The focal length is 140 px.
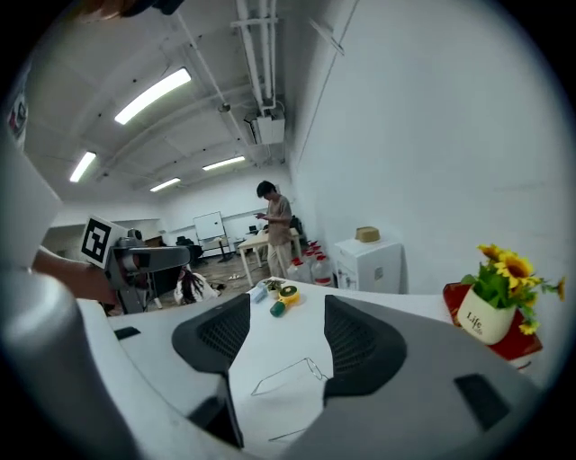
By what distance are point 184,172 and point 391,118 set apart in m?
5.79

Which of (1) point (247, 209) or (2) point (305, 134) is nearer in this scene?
(2) point (305, 134)

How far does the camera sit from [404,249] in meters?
0.58

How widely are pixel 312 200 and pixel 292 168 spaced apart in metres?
2.13

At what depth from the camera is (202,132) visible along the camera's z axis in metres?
2.64

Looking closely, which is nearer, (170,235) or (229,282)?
(229,282)

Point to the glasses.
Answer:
(313, 368)

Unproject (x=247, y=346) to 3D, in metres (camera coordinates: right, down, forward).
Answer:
(-0.111, 0.337, 0.309)

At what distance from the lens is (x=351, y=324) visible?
2.52 inches

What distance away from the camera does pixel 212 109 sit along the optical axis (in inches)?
79.71

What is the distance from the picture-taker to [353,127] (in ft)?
2.47

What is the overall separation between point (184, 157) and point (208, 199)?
68.18 inches

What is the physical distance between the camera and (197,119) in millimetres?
2179

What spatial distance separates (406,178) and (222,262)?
455.4 cm

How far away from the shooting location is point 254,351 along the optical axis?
28.8 cm

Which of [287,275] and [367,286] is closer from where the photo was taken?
[367,286]

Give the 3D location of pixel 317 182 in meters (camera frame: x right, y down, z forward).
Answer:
(0.459, -0.676, 1.932)

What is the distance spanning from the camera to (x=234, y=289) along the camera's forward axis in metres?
2.34
